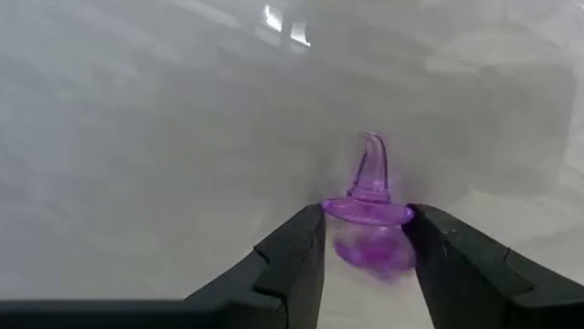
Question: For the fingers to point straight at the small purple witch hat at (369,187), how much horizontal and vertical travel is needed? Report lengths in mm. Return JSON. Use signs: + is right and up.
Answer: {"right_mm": -3, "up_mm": 14}

